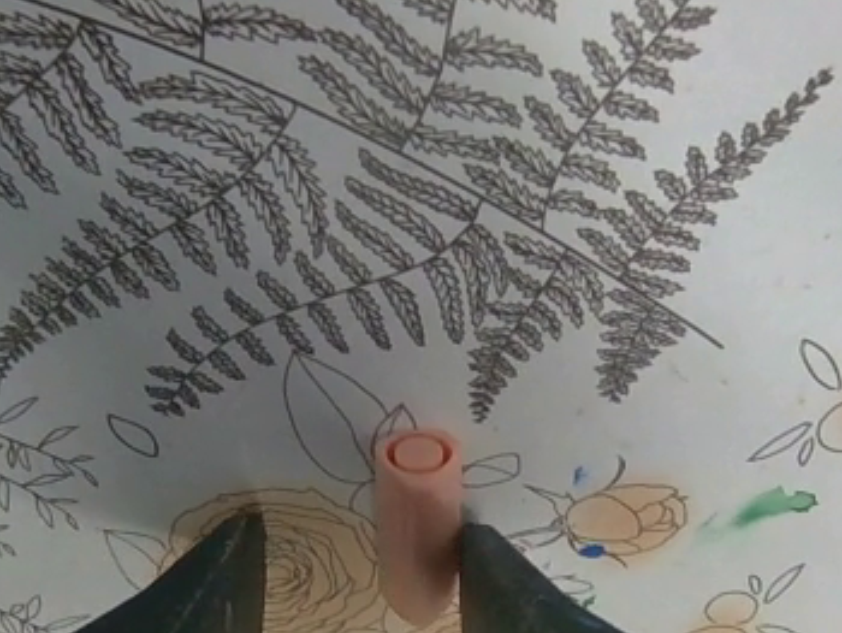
From the camera's view, to reach the orange-pink cap at pixel 417,506, which way must the floral cloth at pixel 771,133 travel horizontally?
left
To get to the orange-pink cap at pixel 417,506, what vertical direction in the photo does the floral cloth at pixel 771,133 need to move in?
down
